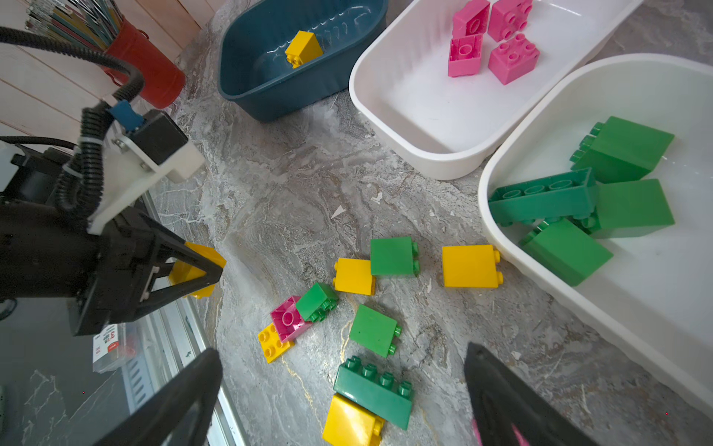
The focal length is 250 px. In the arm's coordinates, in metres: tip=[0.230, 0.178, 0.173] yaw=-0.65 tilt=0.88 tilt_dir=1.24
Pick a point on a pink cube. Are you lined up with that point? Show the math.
Pink cube: pixel (513, 58)
Going straight down, the gripper lands at: (394, 335)
Error right in the image ≈ 0.141 m
Error up in the image ≈ 0.241 m
Image right, in the arm's axes = (cos(yaw), sin(yaw)) = (cos(-0.65), sin(-0.65)) = (0.796, -0.605)
Image up, in the arm's axes = (-sin(yaw), cos(yaw)) = (0.605, 0.796)
Move = error right × image right + error up × image up = 0.141 × (0.796, -0.605) + 0.241 × (0.605, 0.796) = (0.258, 0.107) m
Goal = tip + move = (0.230, 0.178) + (0.258, 0.107) = (0.488, 0.285) m
Length of the move = √(0.258² + 0.107²) = 0.279 m
Lined up (within 0.02 m)? 0.279 ≥ 0.02, so no
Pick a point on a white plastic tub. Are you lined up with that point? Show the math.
White plastic tub: pixel (627, 290)
Going straight down, the gripper lands at: (394, 335)
Error right in the image ≈ 0.174 m
Error up in the image ≈ 0.031 m
Image right, in the arm's axes = (cos(yaw), sin(yaw)) = (cos(-0.65), sin(-0.65)) = (0.796, -0.605)
Image up, in the arm's axes = (-sin(yaw), cos(yaw)) = (0.605, 0.796)
Move = error right × image right + error up × image up = 0.174 × (0.796, -0.605) + 0.031 × (0.605, 0.796) = (0.157, -0.081) m
Goal = tip + move = (0.230, 0.178) + (0.157, -0.081) = (0.387, 0.097) m
Length of the move = √(0.157² + (-0.081)²) = 0.177 m
Lined up (within 0.02 m)? 0.177 ≥ 0.02, so no
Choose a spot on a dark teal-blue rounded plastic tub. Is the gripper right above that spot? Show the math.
Dark teal-blue rounded plastic tub: pixel (318, 81)
Going straight down, the gripper lands at: (394, 335)
Error right in the image ≈ -0.069 m
Error up in the image ≈ 0.279 m
Image right, in the arm's axes = (cos(yaw), sin(yaw)) = (cos(-0.65), sin(-0.65)) = (0.796, -0.605)
Image up, in the arm's axes = (-sin(yaw), cos(yaw)) = (0.605, 0.796)
Move = error right × image right + error up × image up = -0.069 × (0.796, -0.605) + 0.279 × (0.605, 0.796) = (0.114, 0.264) m
Goal = tip + move = (0.230, 0.178) + (0.114, 0.264) = (0.344, 0.442) m
Length of the move = √(0.114² + 0.264²) = 0.288 m
Lined up (within 0.02 m)? 0.288 ≥ 0.02, so no
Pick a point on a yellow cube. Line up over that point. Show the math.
Yellow cube: pixel (469, 262)
Going straight down, the gripper lands at: (394, 335)
Error right in the image ≈ 0.068 m
Error up in the image ≈ 0.053 m
Image right, in the arm's axes = (cos(yaw), sin(yaw)) = (cos(-0.65), sin(-0.65)) = (0.796, -0.605)
Image up, in the arm's axes = (-sin(yaw), cos(yaw)) = (0.605, 0.796)
Move = error right × image right + error up × image up = 0.068 × (0.796, -0.605) + 0.053 × (0.605, 0.796) = (0.086, 0.001) m
Goal = tip + move = (0.230, 0.178) + (0.086, 0.001) = (0.316, 0.179) m
Length of the move = √(0.086² + 0.001²) = 0.086 m
Lined up already (within 0.02 m)? 0.086 ≥ 0.02, so no
